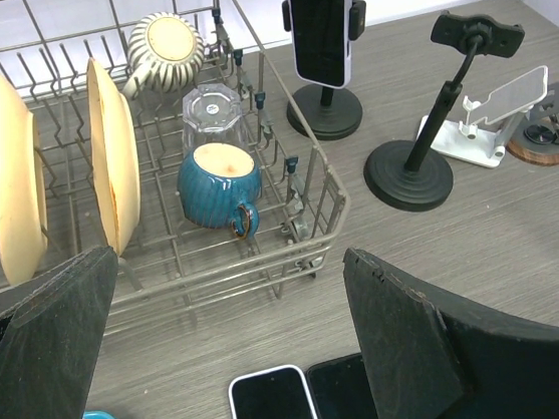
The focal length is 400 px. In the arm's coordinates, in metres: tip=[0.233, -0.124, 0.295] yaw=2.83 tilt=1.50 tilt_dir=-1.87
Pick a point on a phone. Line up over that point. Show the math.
Phone: at (272, 408)
Spot straight below the gripper: (244, 394)
Gap right in the image ≈ 0.026 m
Gap up in the image ≈ -0.012 m
Image right, in the arm's axes = (cos(yaw), sin(yaw)) = (cos(2.83), sin(2.83)) = (-0.952, 0.307)
Image up, in the arm's axes = (-sin(yaw), cos(yaw)) = (-0.307, -0.952)
Move = gap right × image right + gap up × image up = 0.026 × (-0.952, 0.307) + (-0.012) × (-0.307, -0.952) = (-0.021, 0.019) m
Goal = tip + move = (0.233, -0.124) + (-0.021, 0.019) = (0.212, -0.105) m
Length of the move = √((-0.021)² + 0.019²) = 0.028 m
Lined up to begin with (within 0.02 m)? 0.028 ≥ 0.02, so no
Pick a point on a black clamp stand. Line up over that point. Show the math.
Black clamp stand: at (408, 174)
Spot straight below the gripper: (244, 394)
Gap right in the image ≈ 0.214 m
Gap up in the image ≈ 0.254 m
Image right, in the arm's axes = (cos(yaw), sin(yaw)) = (cos(2.83), sin(2.83)) = (-0.952, 0.307)
Image up, in the arm's axes = (-sin(yaw), cos(yaw)) = (-0.307, -0.952)
Move = gap right × image right + gap up × image up = 0.214 × (-0.952, 0.307) + 0.254 × (-0.307, -0.952) = (-0.282, -0.176) m
Goal = tip + move = (0.233, -0.124) + (-0.282, -0.176) = (-0.049, -0.300) m
Length of the move = √((-0.282)² + (-0.176)²) = 0.332 m
Lined up to begin with (within 0.02 m)? 0.332 ≥ 0.02, so no
